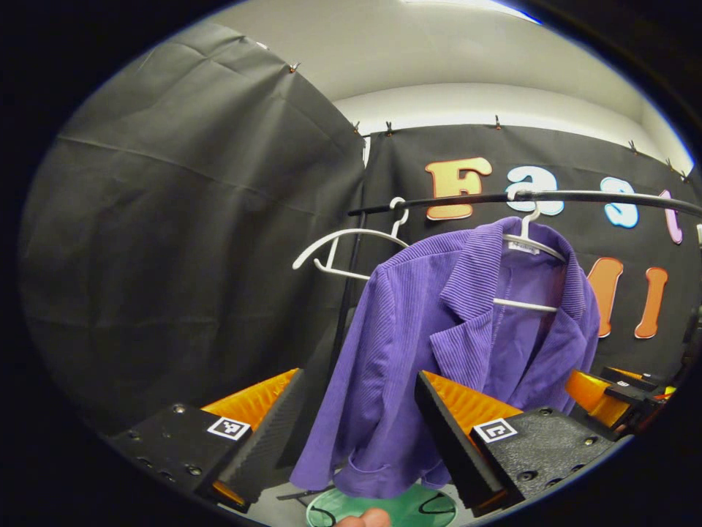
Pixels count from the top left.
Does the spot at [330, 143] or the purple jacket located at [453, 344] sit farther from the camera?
spot at [330, 143]
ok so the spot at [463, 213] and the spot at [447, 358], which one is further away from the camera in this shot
spot at [463, 213]
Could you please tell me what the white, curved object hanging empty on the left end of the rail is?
It is a clothes hanger.
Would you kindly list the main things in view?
Jacket, hangers, rail, colourful letters, black curtains, gripper jaws, green round object
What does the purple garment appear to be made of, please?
Ribbed fabric, likely corduroy
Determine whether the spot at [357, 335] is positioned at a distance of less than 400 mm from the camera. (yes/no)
yes
